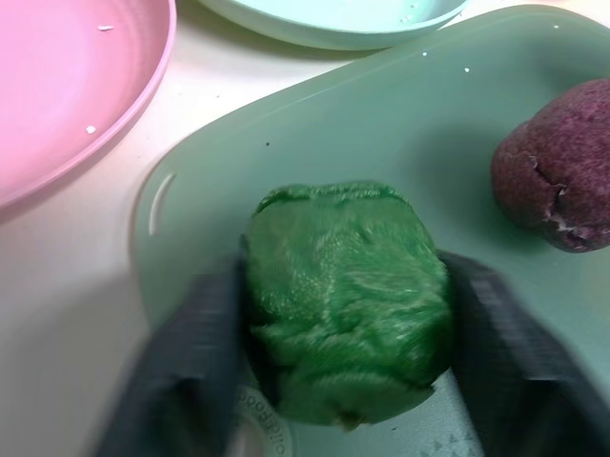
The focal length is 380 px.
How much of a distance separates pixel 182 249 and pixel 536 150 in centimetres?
12.0

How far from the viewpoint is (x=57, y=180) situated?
123 mm

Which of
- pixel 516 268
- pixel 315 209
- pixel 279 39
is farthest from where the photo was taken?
pixel 279 39

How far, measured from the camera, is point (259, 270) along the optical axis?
3.26 inches

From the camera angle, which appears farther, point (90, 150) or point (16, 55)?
point (16, 55)

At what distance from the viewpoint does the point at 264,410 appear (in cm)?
10.2

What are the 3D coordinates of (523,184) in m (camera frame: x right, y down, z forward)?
(0.073, -0.015, 0.125)

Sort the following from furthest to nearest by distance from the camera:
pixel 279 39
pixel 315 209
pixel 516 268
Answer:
pixel 279 39 → pixel 516 268 → pixel 315 209

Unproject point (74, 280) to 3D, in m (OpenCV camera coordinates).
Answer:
(-0.071, 0.016, 0.116)

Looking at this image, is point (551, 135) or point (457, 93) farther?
point (457, 93)

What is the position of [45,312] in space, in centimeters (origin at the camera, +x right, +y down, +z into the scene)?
(-7.7, 2.4, 11.0)

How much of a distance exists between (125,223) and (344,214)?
0.08 meters

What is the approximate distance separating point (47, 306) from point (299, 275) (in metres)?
0.08

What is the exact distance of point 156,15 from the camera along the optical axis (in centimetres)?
16.0

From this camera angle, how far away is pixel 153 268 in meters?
0.12

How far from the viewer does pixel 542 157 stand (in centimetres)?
11.9

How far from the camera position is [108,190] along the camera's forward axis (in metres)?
0.13

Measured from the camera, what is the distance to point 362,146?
15.8cm

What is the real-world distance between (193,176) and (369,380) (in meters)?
0.10

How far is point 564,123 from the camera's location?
117 mm

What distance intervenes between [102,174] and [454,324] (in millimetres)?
123

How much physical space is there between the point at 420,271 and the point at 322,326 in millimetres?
25

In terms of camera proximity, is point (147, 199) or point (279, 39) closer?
point (147, 199)
